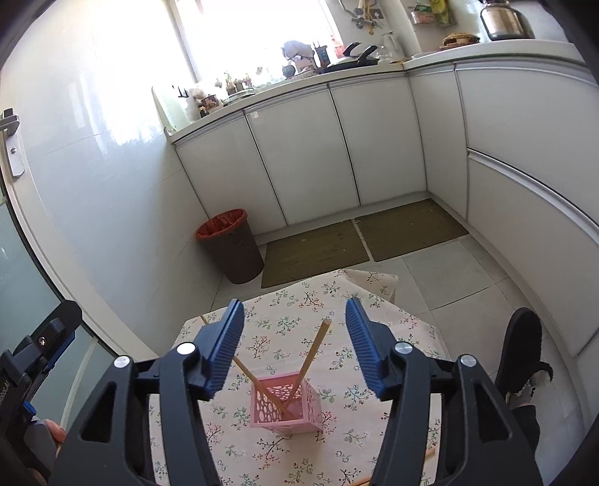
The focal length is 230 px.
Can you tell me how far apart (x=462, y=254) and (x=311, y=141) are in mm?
839

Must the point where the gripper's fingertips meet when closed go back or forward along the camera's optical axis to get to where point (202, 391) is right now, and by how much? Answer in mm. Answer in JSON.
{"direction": "back", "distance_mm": 67}

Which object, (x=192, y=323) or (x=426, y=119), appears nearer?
(x=192, y=323)

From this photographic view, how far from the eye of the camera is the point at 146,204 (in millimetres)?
744

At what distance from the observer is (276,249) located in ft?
4.13

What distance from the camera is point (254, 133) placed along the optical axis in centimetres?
96.8

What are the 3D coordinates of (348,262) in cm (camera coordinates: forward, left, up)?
(98.7, -23.2, -6.7)

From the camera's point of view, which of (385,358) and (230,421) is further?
(230,421)

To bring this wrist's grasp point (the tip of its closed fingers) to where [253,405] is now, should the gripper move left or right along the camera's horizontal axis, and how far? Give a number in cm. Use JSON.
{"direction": "left", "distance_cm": 5.7}

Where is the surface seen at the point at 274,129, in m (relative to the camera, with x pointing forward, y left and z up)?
(0.962, 0.094, 0.539)

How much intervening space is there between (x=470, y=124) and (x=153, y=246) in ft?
4.03

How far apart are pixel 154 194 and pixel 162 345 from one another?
586 mm

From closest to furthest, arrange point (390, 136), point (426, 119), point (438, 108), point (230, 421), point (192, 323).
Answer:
point (230, 421) < point (192, 323) < point (438, 108) < point (426, 119) < point (390, 136)

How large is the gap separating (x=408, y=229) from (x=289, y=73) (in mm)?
1273

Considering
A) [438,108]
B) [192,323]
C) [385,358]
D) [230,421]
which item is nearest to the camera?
[385,358]

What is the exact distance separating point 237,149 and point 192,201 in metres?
0.35

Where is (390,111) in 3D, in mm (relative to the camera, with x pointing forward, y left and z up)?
(891, -449, 641)

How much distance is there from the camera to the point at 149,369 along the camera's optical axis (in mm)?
67

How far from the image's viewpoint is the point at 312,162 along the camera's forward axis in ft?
3.45

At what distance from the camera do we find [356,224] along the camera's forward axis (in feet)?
3.99

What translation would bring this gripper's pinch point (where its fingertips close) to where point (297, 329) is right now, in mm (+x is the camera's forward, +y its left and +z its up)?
(328, -4, -135)

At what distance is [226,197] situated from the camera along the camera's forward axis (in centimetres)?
115.2

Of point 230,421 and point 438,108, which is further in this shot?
point 438,108

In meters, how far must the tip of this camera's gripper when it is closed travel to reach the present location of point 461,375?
0.09

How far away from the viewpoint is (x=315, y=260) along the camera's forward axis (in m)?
1.07

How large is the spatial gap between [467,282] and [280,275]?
2.625ft

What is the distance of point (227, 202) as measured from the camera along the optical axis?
1.17 meters
